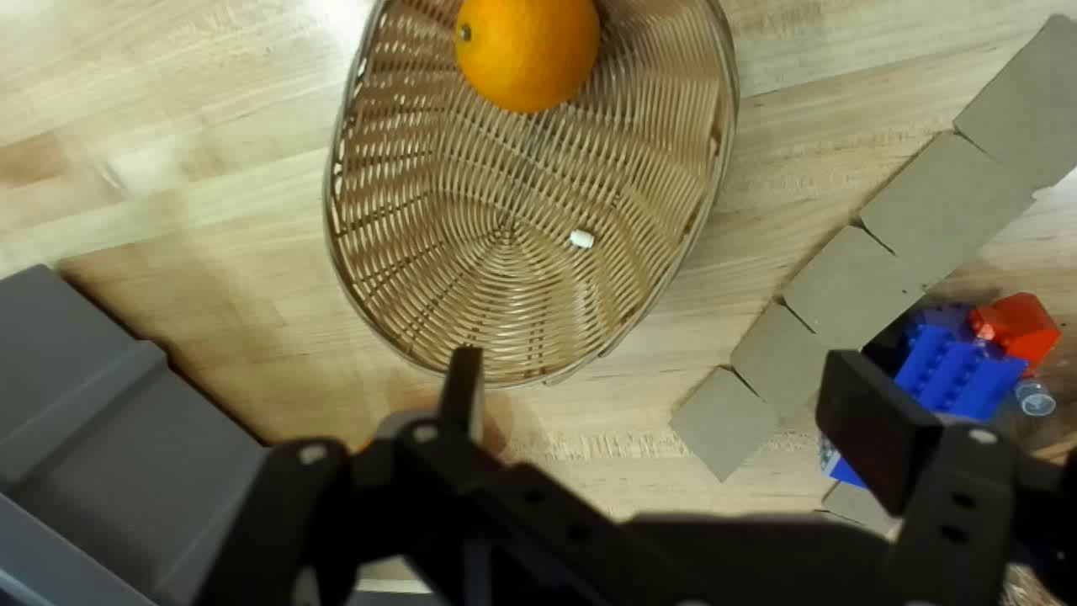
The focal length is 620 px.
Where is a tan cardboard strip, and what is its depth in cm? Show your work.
Location: (724, 422)
Edges: (694, 392), (753, 452)
Apparent size = √((753 − 694)² + (452 − 392)²) = 84 px
Actual size ≈ 4.5 cm
Distance = focal length × actual size ÷ apparent size = 620 × 4.5 ÷ 84 = 33.2 cm
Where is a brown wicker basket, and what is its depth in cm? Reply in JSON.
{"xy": [465, 182], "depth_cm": 32.2}
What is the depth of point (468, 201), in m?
0.327
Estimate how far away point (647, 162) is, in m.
0.288
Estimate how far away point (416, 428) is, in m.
0.113
